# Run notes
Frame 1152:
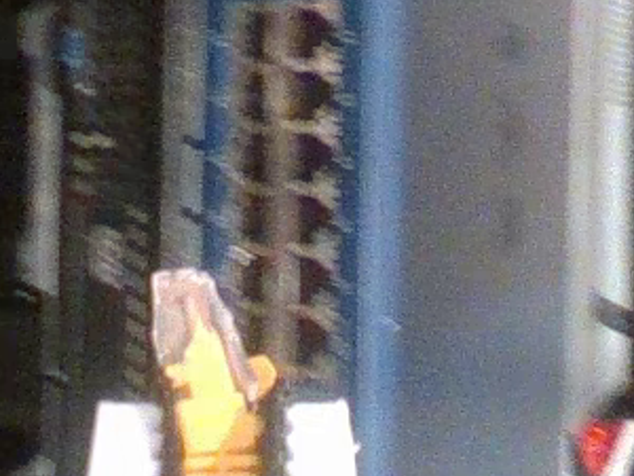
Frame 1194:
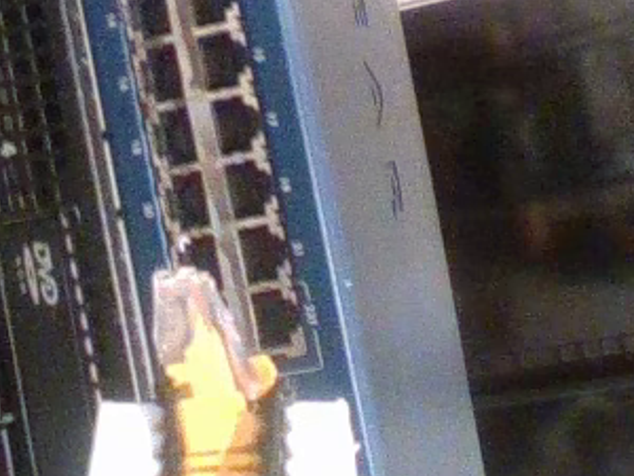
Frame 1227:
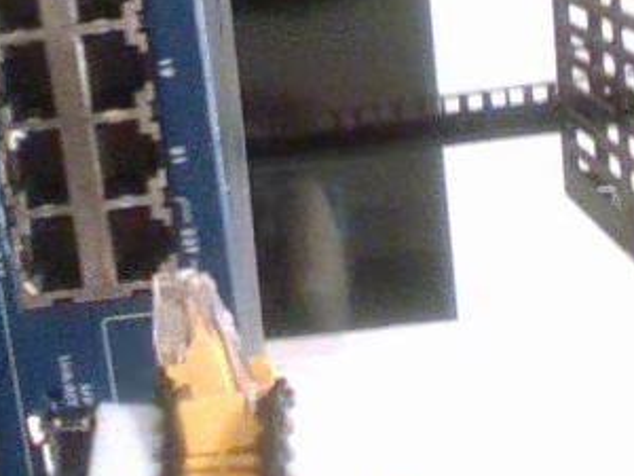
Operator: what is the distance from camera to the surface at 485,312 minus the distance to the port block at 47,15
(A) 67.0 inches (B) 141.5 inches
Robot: B
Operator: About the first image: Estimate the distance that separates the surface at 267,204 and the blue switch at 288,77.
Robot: 1.2 inches
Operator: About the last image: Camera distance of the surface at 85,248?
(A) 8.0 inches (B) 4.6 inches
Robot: A
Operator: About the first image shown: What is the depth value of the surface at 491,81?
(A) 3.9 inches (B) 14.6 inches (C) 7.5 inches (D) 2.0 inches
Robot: B
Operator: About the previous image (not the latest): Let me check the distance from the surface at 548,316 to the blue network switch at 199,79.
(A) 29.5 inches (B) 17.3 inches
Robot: A
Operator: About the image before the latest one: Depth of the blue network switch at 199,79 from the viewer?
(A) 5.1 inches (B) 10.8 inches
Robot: B
